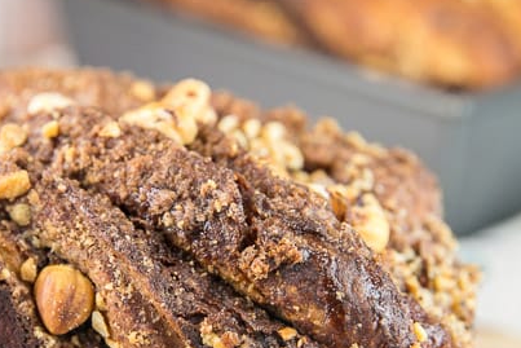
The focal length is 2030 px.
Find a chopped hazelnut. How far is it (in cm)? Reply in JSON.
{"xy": [63, 298], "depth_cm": 38.4}
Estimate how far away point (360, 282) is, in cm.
38.3
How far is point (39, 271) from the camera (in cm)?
38.7
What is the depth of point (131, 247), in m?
0.38
